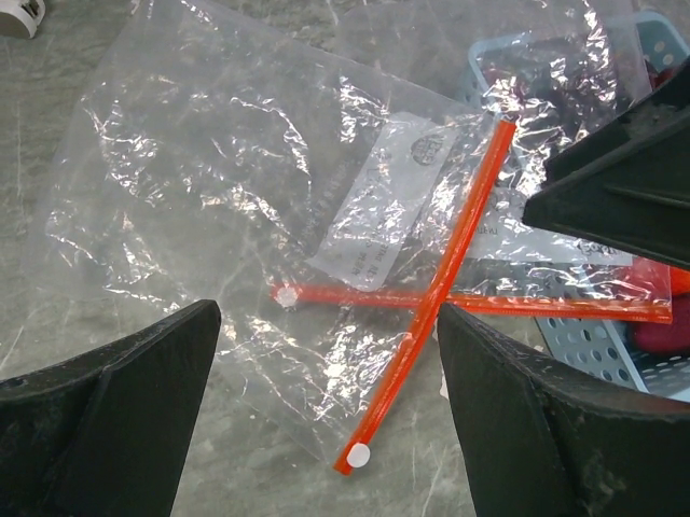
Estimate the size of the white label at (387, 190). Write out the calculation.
Physical span ≈ 13.5 cm
Endpoints: (342, 279), (425, 118)
Span in the image = √((425 − 342)² + (279 − 118)²) = 181 px
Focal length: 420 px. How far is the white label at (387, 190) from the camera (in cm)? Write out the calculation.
Depth = focal length × physical span ÷ span in the image = 420 × 13.5 ÷ 181 = 31.3 cm
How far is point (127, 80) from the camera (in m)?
0.368
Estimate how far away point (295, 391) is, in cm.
30.8
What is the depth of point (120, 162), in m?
0.344
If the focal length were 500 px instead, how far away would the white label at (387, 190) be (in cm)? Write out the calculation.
Depth = focal length × physical span ÷ span in the image = 500 × 13.5 ÷ 181 = 37.3 cm
